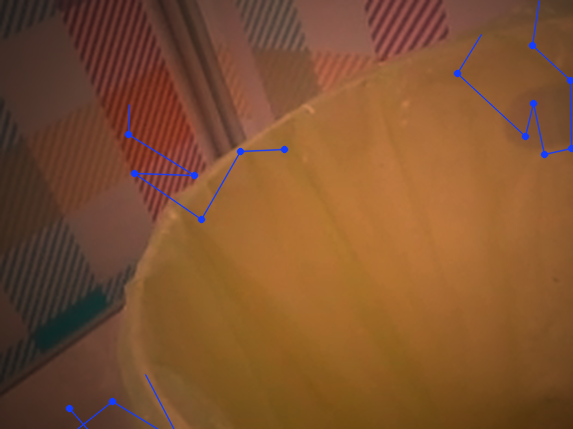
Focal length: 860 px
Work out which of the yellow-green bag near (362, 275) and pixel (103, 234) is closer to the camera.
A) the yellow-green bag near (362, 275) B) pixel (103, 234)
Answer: A) the yellow-green bag near (362, 275)
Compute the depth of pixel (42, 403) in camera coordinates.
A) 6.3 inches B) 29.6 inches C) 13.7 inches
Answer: B) 29.6 inches
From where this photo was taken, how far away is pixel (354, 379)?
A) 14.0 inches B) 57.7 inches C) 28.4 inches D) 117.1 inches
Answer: A) 14.0 inches
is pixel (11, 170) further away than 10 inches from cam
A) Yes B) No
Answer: A) Yes
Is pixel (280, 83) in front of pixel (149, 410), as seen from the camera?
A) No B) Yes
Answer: A) No
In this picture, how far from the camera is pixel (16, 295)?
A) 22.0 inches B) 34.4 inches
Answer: B) 34.4 inches
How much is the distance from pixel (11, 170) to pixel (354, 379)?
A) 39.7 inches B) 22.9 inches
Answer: B) 22.9 inches
